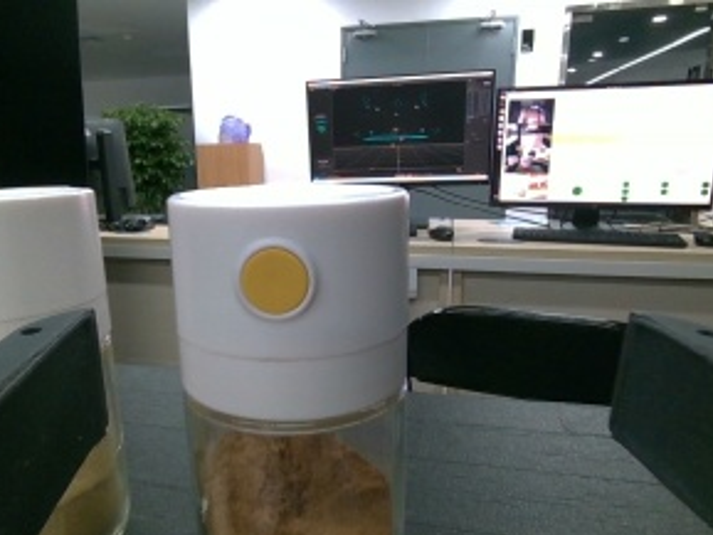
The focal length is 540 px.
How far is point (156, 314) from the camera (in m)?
1.718
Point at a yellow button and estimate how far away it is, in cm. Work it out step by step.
Pixel: (275, 277)
Endpoints: (240, 281), (309, 281)
Size in pixels = 309 - 240 = 69 px
True size ≈ 1.4 cm
Depth = focal length × true size / size in pixels = 540 × 1.4 / 69 = 11.0 cm
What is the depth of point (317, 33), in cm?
435.9
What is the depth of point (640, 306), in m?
1.361
